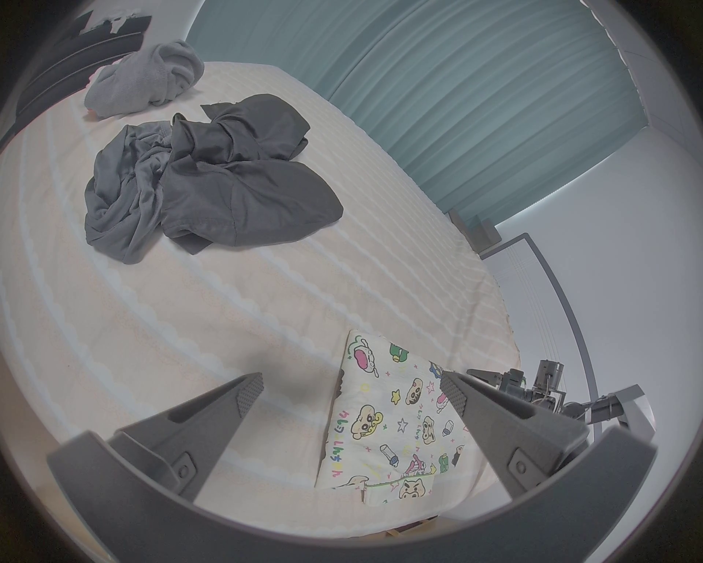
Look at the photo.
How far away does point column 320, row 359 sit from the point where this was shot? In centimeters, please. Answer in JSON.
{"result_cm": 24.0}
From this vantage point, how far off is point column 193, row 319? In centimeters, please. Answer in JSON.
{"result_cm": 16.4}
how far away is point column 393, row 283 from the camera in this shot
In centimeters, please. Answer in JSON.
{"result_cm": 42.0}
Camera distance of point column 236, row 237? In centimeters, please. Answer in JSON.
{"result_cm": 19.9}
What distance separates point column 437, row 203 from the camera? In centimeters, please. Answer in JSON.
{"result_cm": 147.2}
